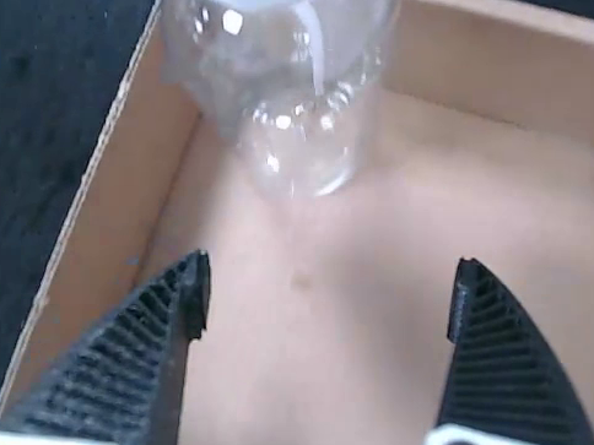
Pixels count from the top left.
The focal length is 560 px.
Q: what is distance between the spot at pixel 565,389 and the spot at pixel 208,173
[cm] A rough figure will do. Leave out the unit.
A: 12
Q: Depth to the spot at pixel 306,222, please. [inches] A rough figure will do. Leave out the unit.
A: 7
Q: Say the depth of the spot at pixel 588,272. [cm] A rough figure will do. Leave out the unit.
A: 17
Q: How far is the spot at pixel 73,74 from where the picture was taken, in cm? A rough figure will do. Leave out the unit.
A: 19
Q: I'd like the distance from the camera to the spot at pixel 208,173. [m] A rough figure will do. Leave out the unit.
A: 0.18
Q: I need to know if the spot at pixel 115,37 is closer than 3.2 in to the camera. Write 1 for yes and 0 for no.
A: 0
